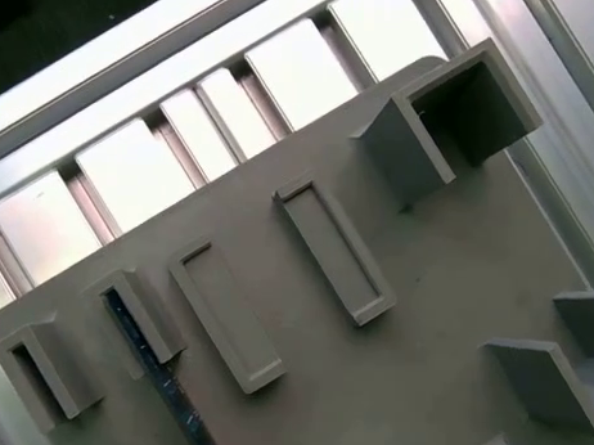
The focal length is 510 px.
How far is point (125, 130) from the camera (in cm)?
20.0
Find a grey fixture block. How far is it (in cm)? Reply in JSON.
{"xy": [319, 217], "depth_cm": 18.6}
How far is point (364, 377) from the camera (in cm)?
19.5
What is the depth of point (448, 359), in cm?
19.5
